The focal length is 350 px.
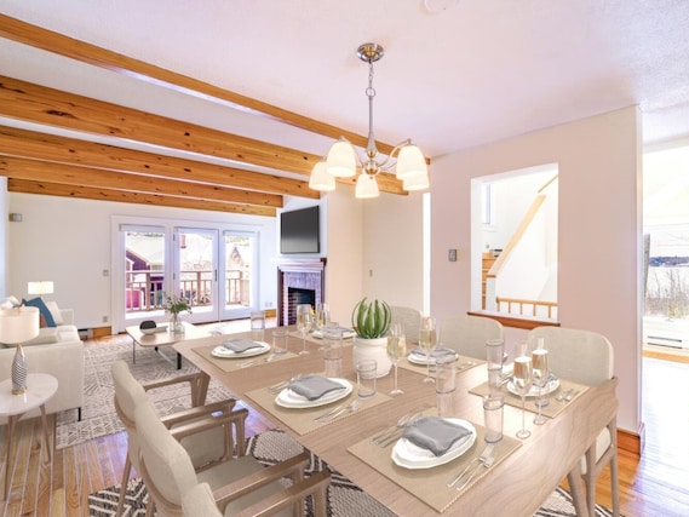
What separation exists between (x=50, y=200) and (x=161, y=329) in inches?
122

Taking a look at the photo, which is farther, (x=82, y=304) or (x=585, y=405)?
(x=82, y=304)

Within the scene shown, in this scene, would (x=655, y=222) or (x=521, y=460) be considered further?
(x=655, y=222)

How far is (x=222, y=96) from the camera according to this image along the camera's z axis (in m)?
2.23

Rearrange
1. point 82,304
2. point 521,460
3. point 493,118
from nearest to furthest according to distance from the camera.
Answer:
point 521,460 < point 493,118 < point 82,304

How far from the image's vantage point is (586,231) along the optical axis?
2587 millimetres

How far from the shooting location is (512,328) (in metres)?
3.00

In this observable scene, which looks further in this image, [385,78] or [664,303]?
[664,303]

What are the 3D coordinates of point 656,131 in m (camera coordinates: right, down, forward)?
(2.57, -1.05, 2.76)

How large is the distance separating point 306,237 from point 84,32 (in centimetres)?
385

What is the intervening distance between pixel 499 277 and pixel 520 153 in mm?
2093

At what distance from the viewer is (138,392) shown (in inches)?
44.6

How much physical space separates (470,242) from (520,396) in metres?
2.27

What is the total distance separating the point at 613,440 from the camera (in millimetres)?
1456

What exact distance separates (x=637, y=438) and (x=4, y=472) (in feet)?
13.0

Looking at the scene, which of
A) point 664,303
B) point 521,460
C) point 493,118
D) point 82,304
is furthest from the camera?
point 82,304

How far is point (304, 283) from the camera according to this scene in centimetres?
551

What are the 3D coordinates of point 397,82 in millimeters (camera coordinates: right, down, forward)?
(330, -1074, 2117)

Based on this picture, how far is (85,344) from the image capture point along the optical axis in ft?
17.5

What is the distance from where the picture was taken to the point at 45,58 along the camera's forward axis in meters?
2.00

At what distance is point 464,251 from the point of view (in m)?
3.41

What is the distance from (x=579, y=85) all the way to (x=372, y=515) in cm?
273

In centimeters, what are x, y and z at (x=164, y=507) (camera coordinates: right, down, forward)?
(-49, 68, 97)
